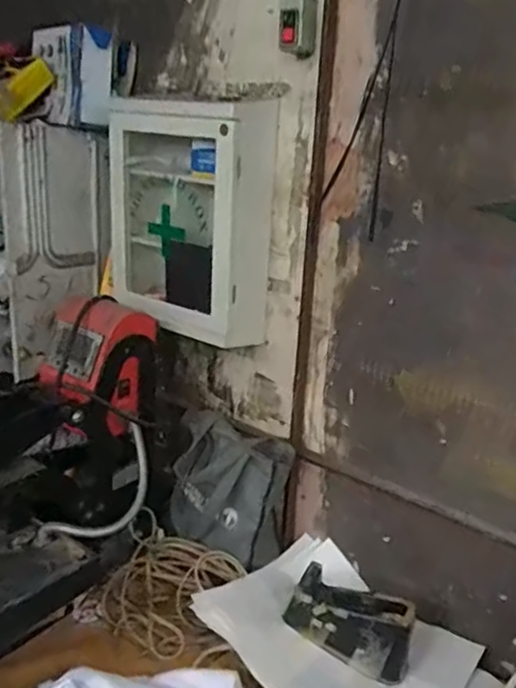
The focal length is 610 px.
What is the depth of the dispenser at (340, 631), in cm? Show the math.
Opposite edges: (282, 614), (408, 668)
True size ≈ 22.5 cm
Apparent size = √((408 - 282)² + (668 - 614)²) = 137 px
Distance = focal length · true size / apparent size = 610 · 22.5 / 137 = 100.2 cm
